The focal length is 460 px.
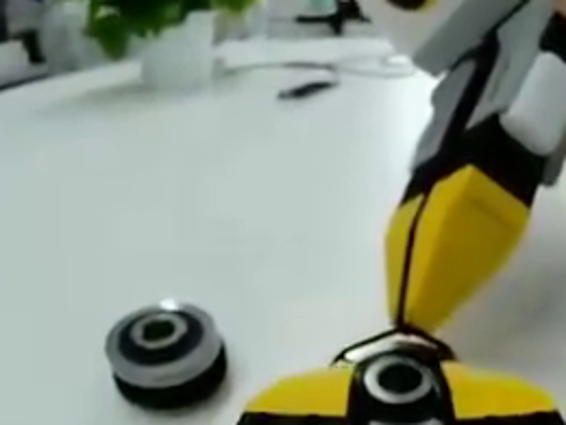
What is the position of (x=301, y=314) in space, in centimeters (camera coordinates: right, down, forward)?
(0.7, 4.3, 19.2)

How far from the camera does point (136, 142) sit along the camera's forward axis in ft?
1.50

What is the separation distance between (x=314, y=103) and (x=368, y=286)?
0.42 m

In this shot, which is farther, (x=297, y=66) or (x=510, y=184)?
(x=297, y=66)

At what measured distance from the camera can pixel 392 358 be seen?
132 mm

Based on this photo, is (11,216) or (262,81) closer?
(11,216)

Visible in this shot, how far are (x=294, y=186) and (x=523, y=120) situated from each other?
0.21 metres

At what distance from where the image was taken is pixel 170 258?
0.24 metres

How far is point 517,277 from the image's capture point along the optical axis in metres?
0.20

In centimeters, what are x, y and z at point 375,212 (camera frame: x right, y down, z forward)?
(5.5, 0.0, 27.5)

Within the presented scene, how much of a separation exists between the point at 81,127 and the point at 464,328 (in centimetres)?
52.2

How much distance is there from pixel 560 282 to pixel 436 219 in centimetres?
10.5

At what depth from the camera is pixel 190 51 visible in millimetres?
753

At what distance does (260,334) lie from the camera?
0.594 feet

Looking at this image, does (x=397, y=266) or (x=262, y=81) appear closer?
(x=397, y=266)

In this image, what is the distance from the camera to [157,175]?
1.190 ft

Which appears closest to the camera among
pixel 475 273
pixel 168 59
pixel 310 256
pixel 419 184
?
pixel 475 273

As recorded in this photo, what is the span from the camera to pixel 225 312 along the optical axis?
0.20m

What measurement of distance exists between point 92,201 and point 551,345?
29.8 cm

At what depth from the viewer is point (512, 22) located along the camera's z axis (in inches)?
6.25

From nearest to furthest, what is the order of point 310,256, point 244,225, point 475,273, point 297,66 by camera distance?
point 475,273 → point 310,256 → point 244,225 → point 297,66

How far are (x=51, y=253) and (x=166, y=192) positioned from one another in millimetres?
102

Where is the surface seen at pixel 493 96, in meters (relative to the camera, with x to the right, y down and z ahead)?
(0.070, -0.039, 0.141)
